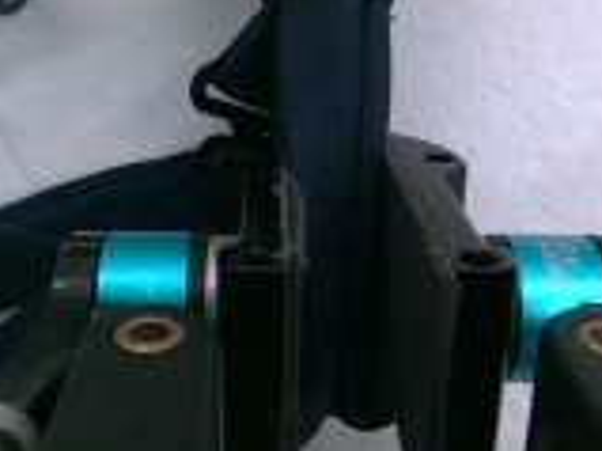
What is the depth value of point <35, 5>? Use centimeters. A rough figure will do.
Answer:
13cm.
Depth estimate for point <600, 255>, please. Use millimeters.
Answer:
82mm.
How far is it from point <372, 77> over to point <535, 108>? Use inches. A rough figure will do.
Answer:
2in.
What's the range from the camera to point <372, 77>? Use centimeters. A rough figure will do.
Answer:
9cm.
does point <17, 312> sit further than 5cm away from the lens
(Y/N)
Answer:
Y.
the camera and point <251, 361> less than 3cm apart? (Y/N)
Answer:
N.
